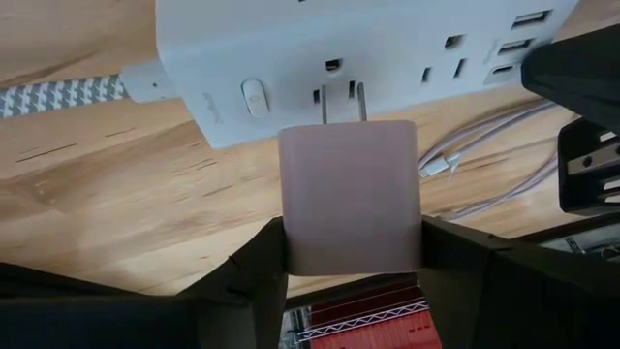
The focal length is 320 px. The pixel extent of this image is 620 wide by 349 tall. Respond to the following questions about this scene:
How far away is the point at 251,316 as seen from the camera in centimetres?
5.7

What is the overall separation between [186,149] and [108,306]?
150 mm

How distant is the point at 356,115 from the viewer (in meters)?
0.123

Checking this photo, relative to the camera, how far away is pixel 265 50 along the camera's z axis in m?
0.089

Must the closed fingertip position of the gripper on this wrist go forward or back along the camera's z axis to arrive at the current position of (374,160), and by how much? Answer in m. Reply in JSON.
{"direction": "back", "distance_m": 0.020}

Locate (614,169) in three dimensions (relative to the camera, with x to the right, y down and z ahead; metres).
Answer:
(0.182, -0.004, 0.186)

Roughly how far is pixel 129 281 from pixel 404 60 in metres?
0.323

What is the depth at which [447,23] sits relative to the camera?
0.316 feet

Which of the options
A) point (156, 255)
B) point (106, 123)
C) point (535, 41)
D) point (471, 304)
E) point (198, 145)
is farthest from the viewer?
point (156, 255)

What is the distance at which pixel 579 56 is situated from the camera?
0.116 metres

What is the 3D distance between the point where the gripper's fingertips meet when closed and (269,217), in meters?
0.174

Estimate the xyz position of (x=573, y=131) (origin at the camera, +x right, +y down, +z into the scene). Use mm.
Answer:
(176, -30, 206)

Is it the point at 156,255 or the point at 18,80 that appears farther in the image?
the point at 156,255

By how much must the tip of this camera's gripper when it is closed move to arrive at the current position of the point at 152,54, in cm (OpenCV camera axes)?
(-7.2, -6.6, 1.4)

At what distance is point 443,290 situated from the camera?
73 mm

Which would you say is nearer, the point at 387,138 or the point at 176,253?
the point at 387,138

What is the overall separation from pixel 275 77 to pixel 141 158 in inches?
4.35

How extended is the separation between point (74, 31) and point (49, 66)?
0.019 metres

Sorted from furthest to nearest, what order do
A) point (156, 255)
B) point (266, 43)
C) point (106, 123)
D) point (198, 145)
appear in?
point (156, 255), point (198, 145), point (106, 123), point (266, 43)

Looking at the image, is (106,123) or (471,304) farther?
(106,123)

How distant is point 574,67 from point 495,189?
0.285 meters

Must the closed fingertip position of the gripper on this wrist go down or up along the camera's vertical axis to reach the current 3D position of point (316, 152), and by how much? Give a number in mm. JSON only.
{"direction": "up", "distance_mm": 25}

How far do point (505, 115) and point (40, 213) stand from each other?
0.315 meters

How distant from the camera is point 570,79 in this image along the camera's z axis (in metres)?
0.116

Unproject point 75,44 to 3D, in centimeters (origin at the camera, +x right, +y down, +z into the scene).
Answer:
(-8.4, -4.7, 11.2)

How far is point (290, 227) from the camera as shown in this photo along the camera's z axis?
0.090 m

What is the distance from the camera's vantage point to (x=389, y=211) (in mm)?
88
